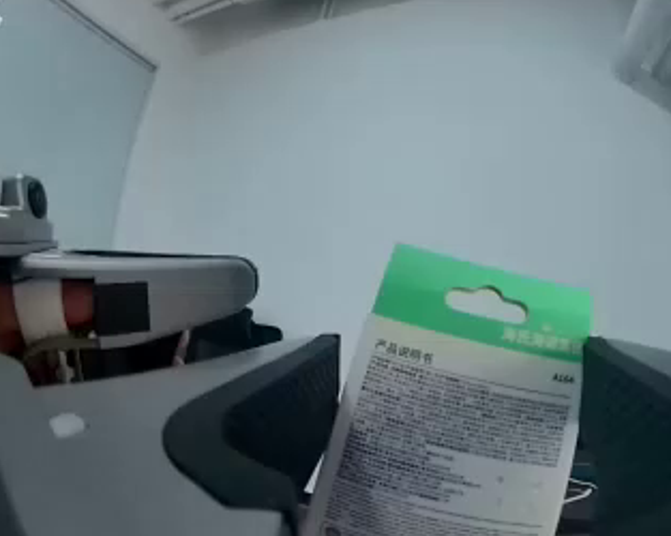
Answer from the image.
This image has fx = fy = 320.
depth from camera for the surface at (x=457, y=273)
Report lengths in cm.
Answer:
9.2 centimeters or so.
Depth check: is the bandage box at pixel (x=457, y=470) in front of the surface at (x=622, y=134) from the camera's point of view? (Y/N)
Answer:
Y
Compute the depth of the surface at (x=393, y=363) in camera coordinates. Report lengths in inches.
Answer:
3.5 inches, roughly.
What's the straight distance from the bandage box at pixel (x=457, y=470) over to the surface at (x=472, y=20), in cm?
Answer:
Approximately 173.7 centimeters.
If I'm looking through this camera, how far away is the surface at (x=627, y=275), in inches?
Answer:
I'd estimate 33.7 inches.
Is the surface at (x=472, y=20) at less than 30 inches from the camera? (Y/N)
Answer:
N
